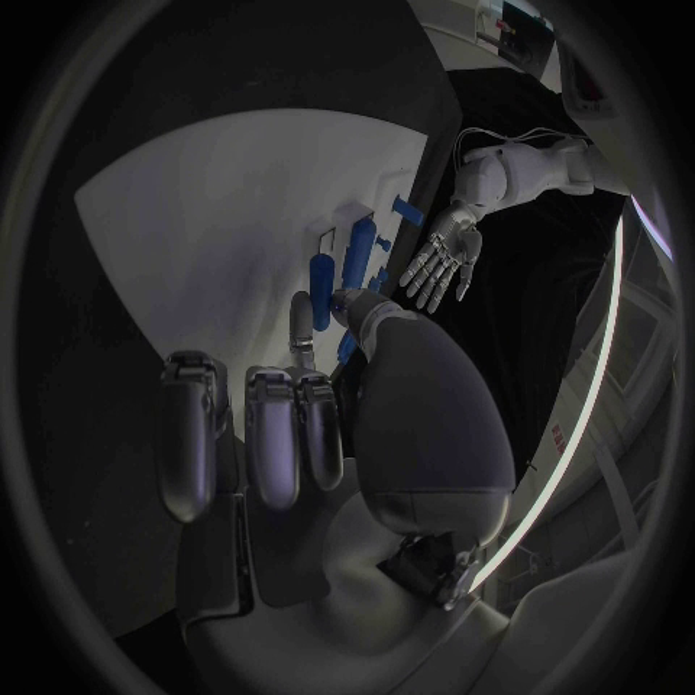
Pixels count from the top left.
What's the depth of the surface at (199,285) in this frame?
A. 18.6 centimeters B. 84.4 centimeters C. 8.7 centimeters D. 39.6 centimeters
C. 8.7 centimeters

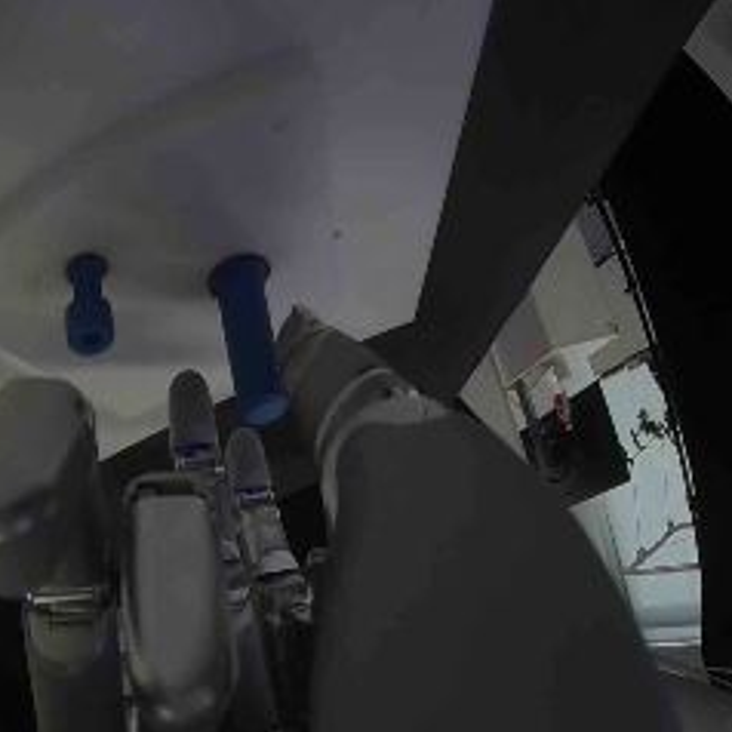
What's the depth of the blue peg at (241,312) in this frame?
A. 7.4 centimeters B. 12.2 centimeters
B. 12.2 centimeters

